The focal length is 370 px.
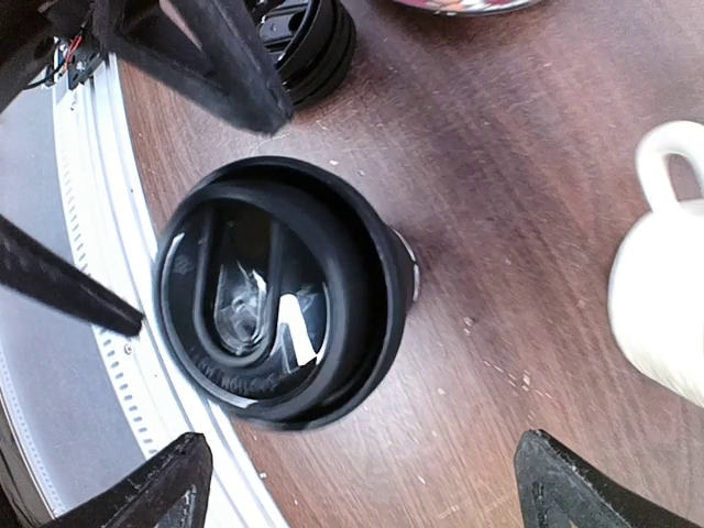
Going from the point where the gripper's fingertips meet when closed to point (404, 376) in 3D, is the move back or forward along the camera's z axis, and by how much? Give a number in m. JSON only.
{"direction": "forward", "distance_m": 0.119}

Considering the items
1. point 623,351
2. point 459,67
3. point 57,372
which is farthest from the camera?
point 57,372

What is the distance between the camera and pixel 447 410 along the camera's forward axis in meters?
0.203

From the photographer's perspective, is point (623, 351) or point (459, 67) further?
point (459, 67)

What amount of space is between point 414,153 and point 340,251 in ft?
0.426

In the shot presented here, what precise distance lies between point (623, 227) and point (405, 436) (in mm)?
177

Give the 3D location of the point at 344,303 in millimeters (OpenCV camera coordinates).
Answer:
(-3, 10, 92)

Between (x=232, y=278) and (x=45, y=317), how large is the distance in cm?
40.7

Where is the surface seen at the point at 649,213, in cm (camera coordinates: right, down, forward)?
(16.1, -2.6, 16.1)

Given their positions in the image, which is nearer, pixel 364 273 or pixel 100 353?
pixel 364 273

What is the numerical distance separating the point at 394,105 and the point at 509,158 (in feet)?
0.244

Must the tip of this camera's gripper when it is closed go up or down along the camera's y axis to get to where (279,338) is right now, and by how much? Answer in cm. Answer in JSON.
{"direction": "up", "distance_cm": 3.3}

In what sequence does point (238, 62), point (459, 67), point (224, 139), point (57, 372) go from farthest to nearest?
point (57, 372) → point (224, 139) → point (459, 67) → point (238, 62)

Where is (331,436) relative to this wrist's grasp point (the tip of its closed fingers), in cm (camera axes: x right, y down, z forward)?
(-1.9, 6.0, 13.4)

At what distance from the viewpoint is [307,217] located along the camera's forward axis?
3.78 inches

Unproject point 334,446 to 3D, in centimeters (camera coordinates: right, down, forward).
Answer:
(-1.5, 12.1, 22.5)

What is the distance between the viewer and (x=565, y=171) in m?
0.180

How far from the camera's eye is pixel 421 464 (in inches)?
8.19

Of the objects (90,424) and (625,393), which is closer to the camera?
(625,393)

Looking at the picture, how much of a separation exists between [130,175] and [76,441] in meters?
0.330

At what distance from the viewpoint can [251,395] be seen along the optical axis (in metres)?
0.102

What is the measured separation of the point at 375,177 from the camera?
21.3cm

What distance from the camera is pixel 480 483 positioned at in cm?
19.7

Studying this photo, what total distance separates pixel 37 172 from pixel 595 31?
22.52 inches

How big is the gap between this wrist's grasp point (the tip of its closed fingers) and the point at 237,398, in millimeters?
42

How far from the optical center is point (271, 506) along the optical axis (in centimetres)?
24.3

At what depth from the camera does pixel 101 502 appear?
5.3 centimetres
